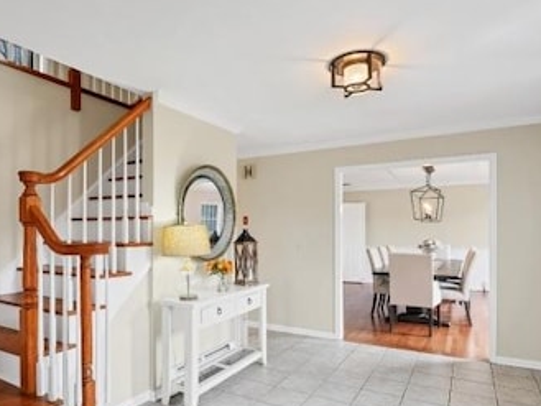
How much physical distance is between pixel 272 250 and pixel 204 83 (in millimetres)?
2651

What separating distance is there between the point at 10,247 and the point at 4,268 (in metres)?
0.18

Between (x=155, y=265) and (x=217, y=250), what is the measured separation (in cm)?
70

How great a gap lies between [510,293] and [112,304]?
3.67 meters

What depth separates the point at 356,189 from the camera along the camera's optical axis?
9517 millimetres

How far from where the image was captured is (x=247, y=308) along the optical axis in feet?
11.3

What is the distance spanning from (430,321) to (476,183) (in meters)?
4.78

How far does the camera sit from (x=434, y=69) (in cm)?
276

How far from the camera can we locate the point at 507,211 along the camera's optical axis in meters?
3.92

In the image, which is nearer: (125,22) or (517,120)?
(125,22)

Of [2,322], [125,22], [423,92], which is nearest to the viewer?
[125,22]

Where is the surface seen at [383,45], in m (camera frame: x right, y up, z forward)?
(0.65, 0.92, 2.37)

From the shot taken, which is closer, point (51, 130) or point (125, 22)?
point (125, 22)

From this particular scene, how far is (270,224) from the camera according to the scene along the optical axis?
5.03 meters

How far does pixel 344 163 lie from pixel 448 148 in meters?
1.09

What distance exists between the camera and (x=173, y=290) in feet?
10.1

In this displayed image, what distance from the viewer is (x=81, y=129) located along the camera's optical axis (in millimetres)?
3551

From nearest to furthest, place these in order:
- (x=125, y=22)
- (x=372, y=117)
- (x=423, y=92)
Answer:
(x=125, y=22) → (x=423, y=92) → (x=372, y=117)

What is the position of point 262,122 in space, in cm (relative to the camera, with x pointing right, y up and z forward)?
(-11, 80, 392)

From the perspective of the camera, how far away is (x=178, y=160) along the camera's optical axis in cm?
321

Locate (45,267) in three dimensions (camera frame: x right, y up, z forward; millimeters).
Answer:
(-1711, -490, 2686)

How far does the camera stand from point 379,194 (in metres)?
9.45

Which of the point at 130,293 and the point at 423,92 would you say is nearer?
the point at 130,293
